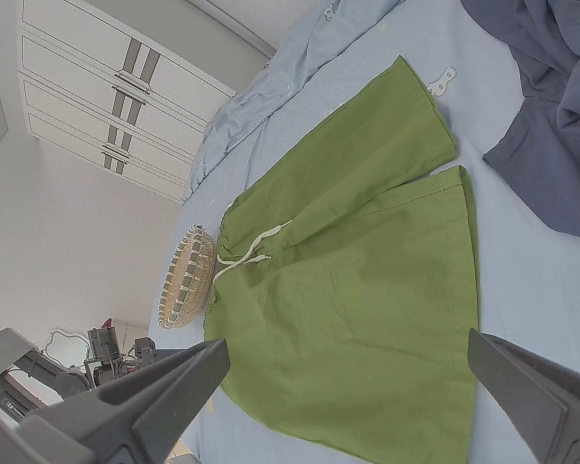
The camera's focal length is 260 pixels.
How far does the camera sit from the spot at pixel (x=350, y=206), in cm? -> Approx. 29.2 centimetres.
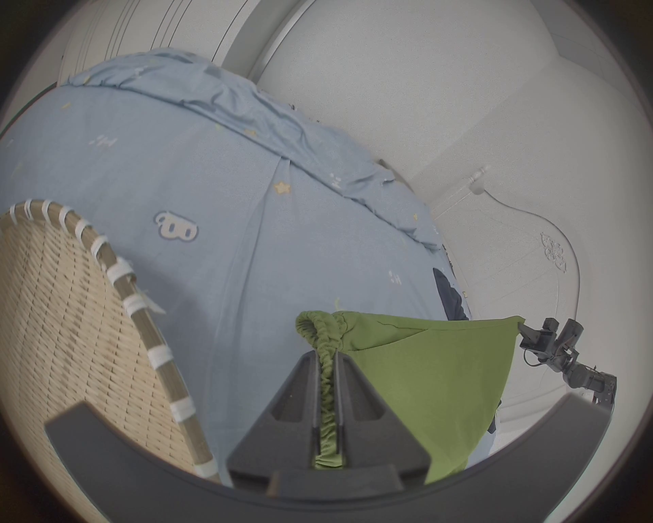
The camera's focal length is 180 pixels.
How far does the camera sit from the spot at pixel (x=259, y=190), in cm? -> Approx. 25.8 centimetres.
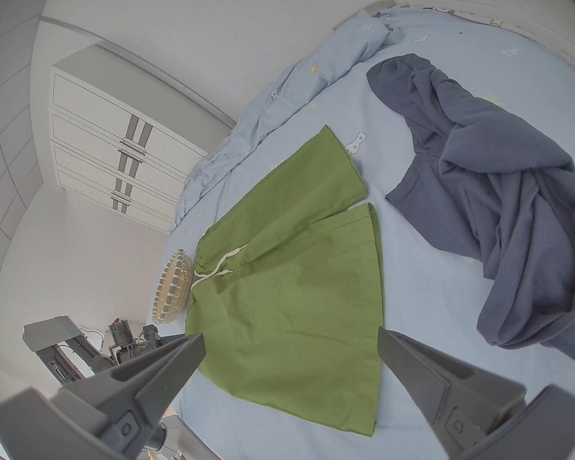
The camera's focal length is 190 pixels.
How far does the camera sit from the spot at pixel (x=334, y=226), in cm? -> Approx. 25.8 centimetres.
